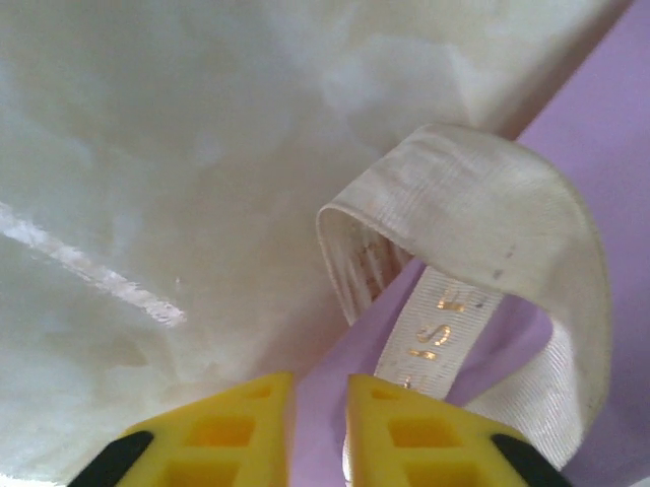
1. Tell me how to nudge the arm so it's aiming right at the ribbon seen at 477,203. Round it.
Right: 3 centimetres, up: 4 centimetres.
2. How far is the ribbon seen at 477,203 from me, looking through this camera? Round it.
About 8 centimetres.
